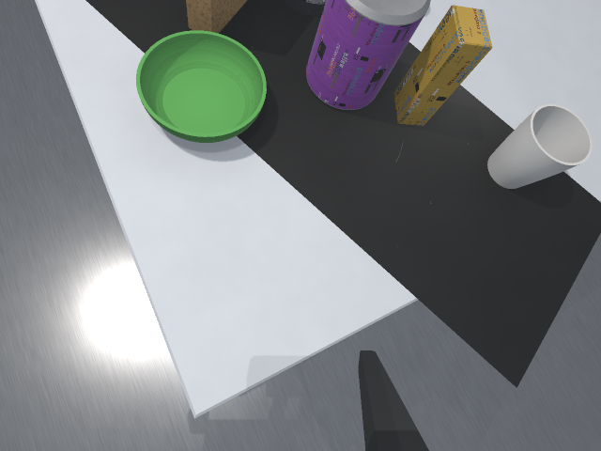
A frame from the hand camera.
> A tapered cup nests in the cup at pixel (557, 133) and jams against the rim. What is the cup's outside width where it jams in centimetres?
5.4
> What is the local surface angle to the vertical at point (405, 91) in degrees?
0
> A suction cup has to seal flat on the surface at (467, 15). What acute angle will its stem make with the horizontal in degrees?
90
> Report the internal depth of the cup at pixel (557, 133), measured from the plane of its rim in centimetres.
6.5
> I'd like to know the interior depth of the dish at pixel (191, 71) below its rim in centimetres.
2.7
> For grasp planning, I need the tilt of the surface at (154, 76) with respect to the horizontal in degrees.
58
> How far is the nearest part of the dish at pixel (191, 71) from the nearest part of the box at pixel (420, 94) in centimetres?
13.2
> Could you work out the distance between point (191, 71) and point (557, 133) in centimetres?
33.6
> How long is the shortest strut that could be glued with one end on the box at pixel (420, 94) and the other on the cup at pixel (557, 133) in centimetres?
6.5
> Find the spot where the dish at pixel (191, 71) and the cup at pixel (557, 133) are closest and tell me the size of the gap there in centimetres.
22.0
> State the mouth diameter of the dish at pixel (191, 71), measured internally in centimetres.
9.7
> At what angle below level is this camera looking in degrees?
68
